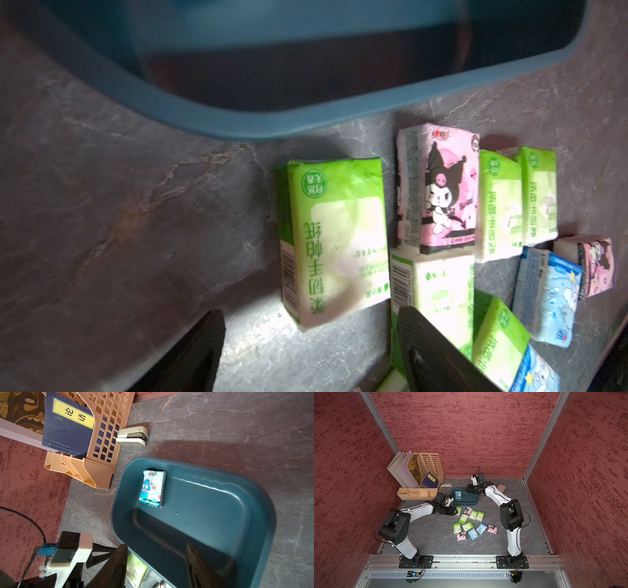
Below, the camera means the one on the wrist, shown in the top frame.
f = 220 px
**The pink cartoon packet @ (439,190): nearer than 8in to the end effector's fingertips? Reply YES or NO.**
YES.

